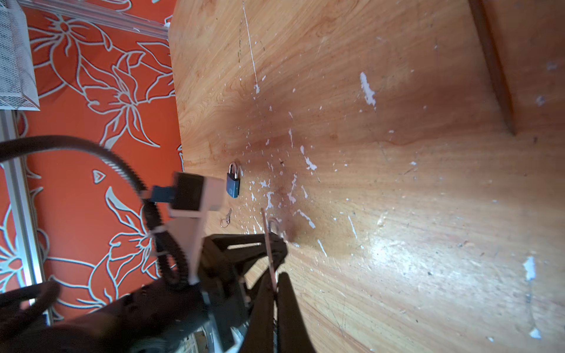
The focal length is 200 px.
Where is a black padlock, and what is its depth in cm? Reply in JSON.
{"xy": [232, 185], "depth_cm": 37.6}
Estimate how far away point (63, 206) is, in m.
0.60
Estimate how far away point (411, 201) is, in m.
0.15
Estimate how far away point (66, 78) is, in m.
0.61
